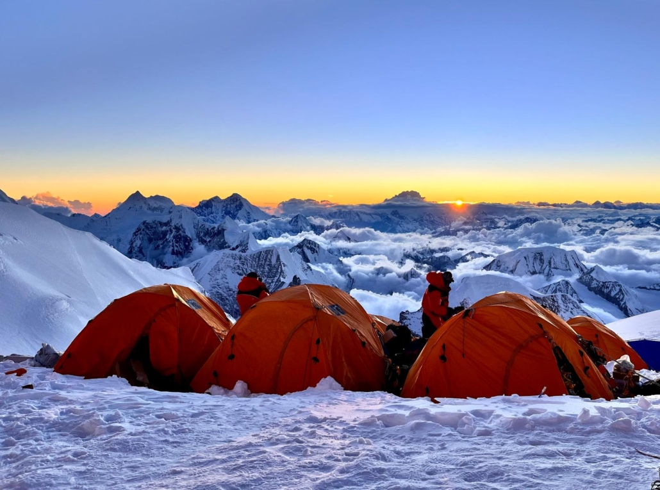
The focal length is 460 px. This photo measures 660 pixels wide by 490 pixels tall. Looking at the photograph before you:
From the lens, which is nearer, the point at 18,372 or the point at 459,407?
the point at 459,407

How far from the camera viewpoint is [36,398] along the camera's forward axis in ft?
22.7

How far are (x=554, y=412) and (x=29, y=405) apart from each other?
6.77 m

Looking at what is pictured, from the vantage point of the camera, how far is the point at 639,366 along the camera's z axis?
14359 mm

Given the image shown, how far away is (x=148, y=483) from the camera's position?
13.1 ft

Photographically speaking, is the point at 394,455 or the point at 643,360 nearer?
the point at 394,455

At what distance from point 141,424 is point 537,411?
4.74 meters

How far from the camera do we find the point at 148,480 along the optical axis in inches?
160

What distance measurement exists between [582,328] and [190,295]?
38.3ft

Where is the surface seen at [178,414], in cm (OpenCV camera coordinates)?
(-196, 218, 600)

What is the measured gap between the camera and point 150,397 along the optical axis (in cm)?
722

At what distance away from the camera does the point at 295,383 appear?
28.8 feet

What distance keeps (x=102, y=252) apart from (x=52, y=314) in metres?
9.93

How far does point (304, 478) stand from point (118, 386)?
5.75 m

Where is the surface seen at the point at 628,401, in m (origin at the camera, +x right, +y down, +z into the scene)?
(4.01, 2.10, 6.23)

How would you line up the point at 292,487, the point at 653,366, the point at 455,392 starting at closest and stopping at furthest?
the point at 292,487
the point at 455,392
the point at 653,366

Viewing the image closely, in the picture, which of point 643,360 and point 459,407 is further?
point 643,360

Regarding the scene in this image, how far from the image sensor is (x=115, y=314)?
33.1 ft

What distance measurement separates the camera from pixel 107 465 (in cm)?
441

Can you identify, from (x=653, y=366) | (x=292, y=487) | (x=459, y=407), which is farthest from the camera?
(x=653, y=366)

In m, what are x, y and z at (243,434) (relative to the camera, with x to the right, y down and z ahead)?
(-0.99, 2.16, 5.29)

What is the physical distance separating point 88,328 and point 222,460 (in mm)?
6936

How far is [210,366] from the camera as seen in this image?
31.0 feet
